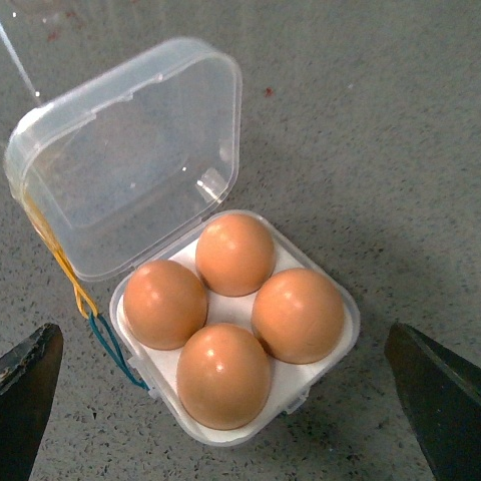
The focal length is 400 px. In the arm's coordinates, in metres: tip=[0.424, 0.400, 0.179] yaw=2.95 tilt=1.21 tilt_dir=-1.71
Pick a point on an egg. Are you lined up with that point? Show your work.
Egg: pixel (224, 363)
Spot straight below the gripper: (232, 426)
Error right in the picture ≈ -0.001 m
Error up in the picture ≈ 0.019 m
Picture right, in the arm's axes = (cos(yaw), sin(yaw)) = (cos(2.95), sin(2.95)) = (-0.982, 0.190)
Picture up, in the arm's axes = (-sin(yaw), cos(yaw)) = (-0.190, -0.982)
Move = error right * picture right + error up * picture up = -0.001 * (-0.982, 0.190) + 0.019 * (-0.190, -0.982) = (-0.003, -0.019) m
Target = tip + move = (0.424, 0.400) + (-0.003, -0.019) = (0.421, 0.381) m
Distance to move = sqrt((-0.003)^2 + (-0.019)^2) = 0.019 m
Lined up (within 0.02 m)? 0.019 < 0.02, so yes
